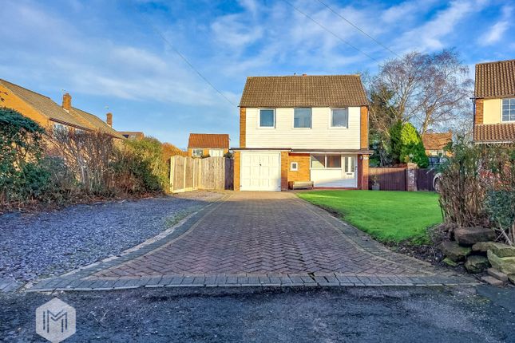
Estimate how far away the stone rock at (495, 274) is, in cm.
392.2
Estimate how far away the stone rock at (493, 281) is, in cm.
385.8
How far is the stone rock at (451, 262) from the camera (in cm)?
449.8
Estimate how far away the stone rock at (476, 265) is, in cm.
419.1
